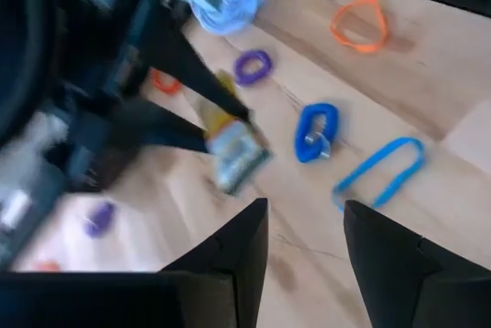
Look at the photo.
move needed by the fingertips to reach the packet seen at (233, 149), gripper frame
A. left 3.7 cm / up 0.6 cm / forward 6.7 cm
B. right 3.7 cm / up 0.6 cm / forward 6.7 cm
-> A
